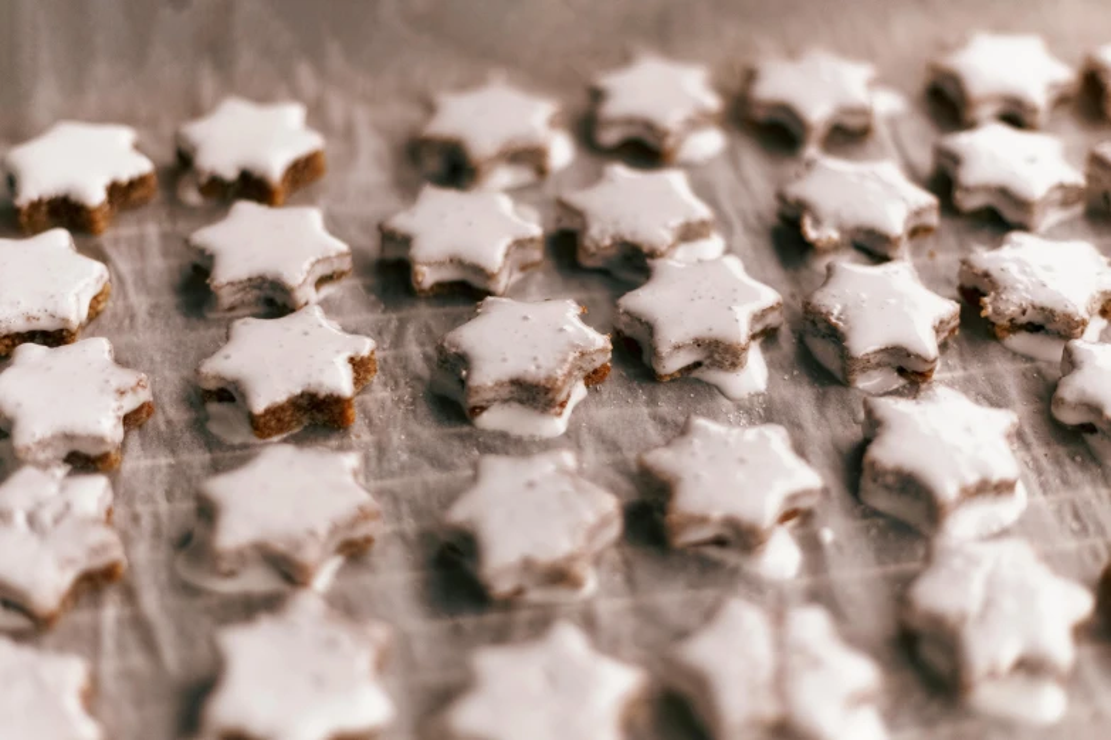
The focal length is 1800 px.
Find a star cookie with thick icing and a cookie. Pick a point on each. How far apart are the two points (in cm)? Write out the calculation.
Star cookie with thick icing: pixel (285, 376), depth ≈ 44.7 cm
Cookie: pixel (281, 522), depth ≈ 41.8 cm
Difference in the image plane ≈ 3.4 cm
Depth difference = 44.7 - 41.8 = 2.9 cm
Straight-line distance = √(difference in the image plane² + depth difference²) = √(3.4² + 2.9²) = 4.5 cm
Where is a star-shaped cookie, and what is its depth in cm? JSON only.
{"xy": [998, 627], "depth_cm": 40.2}
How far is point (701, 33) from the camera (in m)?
0.585
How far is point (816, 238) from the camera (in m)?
0.497
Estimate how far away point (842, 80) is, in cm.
54.9
